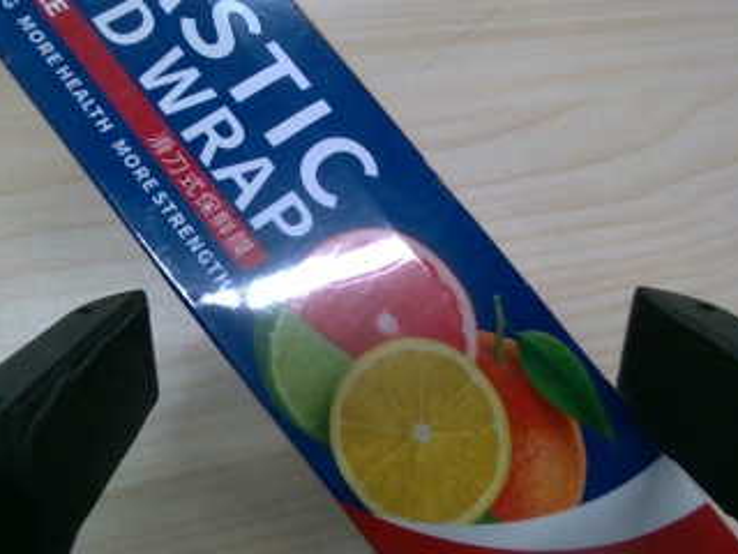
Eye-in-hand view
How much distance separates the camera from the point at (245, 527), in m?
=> 0.12
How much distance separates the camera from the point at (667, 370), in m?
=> 0.08
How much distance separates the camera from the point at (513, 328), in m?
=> 0.09
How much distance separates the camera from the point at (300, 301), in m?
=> 0.08
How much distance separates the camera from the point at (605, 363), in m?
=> 0.15
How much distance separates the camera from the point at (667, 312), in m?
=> 0.08
